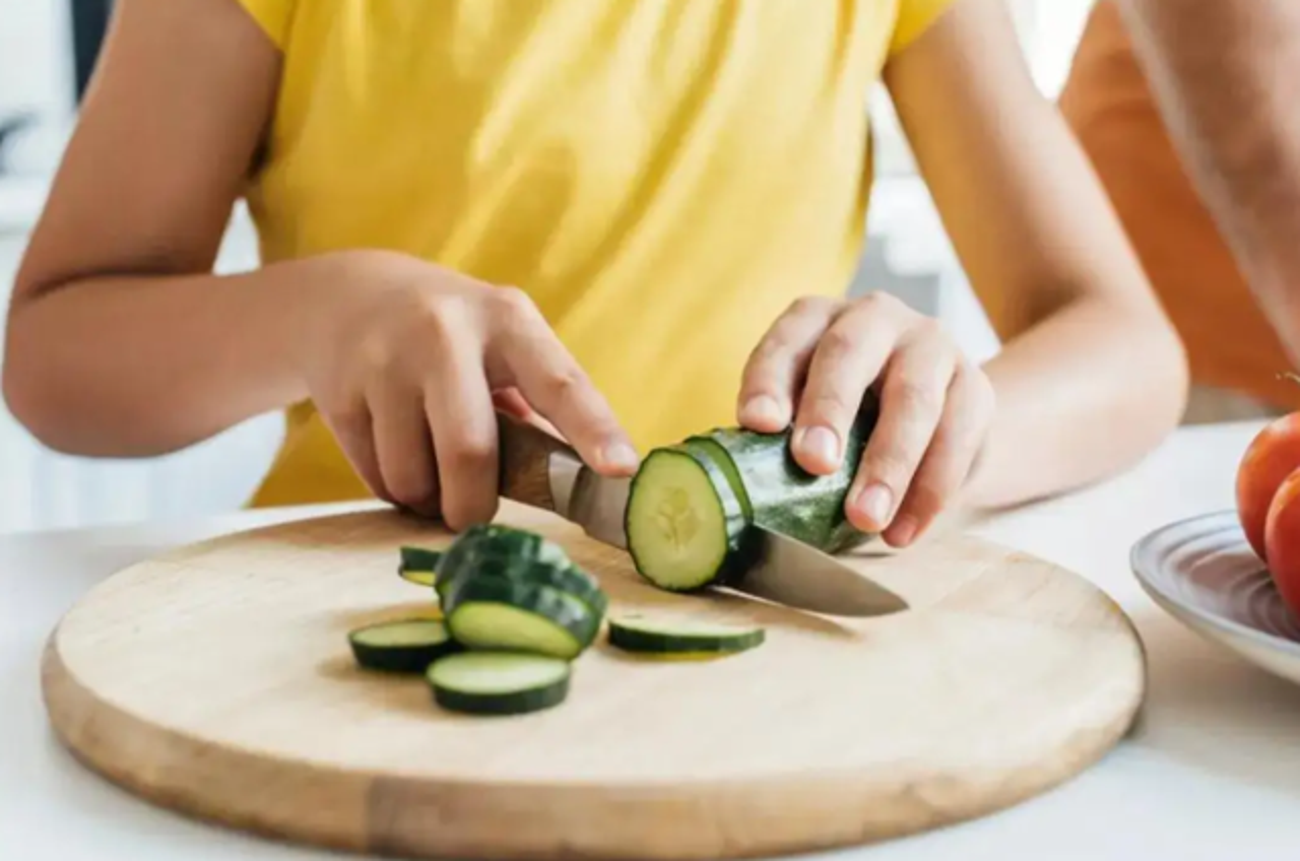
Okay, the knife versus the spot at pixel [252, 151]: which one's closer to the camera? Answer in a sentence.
Depth-wise, of the knife and the spot at pixel [252, 151], the nearer is the knife.
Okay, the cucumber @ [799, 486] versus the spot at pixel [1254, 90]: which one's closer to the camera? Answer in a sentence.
Depth-wise, of the cucumber @ [799, 486] and the spot at pixel [1254, 90], the nearer is the cucumber @ [799, 486].
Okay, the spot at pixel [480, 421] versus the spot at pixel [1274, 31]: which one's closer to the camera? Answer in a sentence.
Depth-wise, of the spot at pixel [480, 421] and the spot at pixel [1274, 31], the nearer is the spot at pixel [480, 421].
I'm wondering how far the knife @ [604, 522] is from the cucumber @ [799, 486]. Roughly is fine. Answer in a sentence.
Measured point to point, the cucumber @ [799, 486] and the knife @ [604, 522] are 0.07m apart.
